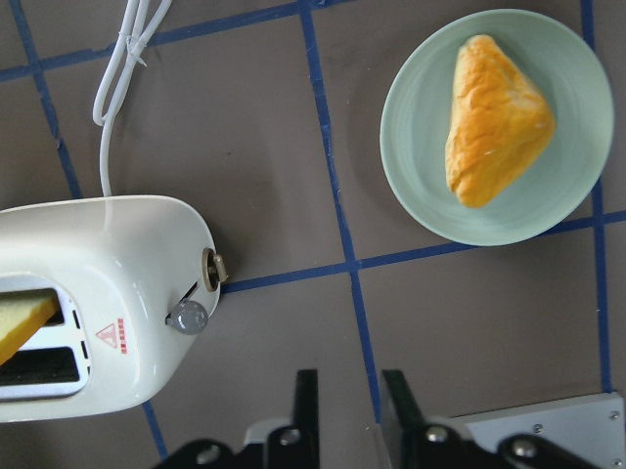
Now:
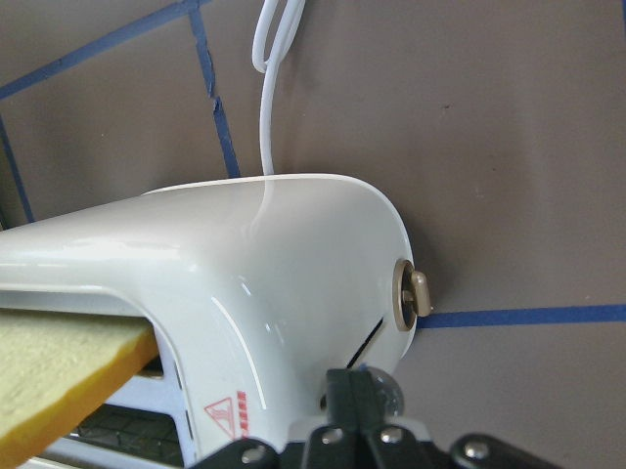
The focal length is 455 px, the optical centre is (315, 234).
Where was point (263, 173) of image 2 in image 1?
[103, 195]
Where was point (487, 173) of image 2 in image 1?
[255, 193]
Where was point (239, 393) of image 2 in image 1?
[119, 319]
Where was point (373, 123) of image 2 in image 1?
[183, 162]
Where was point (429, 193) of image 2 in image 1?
[222, 206]
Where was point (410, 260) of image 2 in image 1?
[212, 248]
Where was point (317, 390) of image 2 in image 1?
[162, 315]
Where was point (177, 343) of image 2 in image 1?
[77, 298]
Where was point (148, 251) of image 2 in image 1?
[52, 248]
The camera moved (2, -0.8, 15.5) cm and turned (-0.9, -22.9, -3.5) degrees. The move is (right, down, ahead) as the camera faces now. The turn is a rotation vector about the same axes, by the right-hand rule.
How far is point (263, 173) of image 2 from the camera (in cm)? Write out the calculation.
Same point in image 1: (103, 195)
Lens distortion: small
Corrected for the turn = (103, 195) rotated by (0.9, 22.9, 3.5) degrees = (301, 185)
Parallax in x = 301 - 263 = 38 px
Pixels from centre = 301 - 315 = -14 px
Depth = (focal length · move right - pixels from centre · move ahead) / parallax = (455 · 2 - (-14) · 15.5) / 38 = (910 - (-217)) / 38 = 1127 / 38 = 29.7 cm
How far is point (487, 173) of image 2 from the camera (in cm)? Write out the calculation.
Same point in image 1: (255, 193)
Lens distortion: small
Corrected for the turn = (255, 193) rotated by (0.9, 22.9, 3.5) degrees = (443, 186)
Parallax in x = 443 - 487 = -44 px
Pixels from centre = 443 - 315 = 128 px
Depth = (focal length · move right - pixels from centre · move ahead) / parallax = (455 · 2 - 128 · 15.5) / (-44) = (910 - 1984) / (-44) = -1074 / (-44) = 24.4 cm
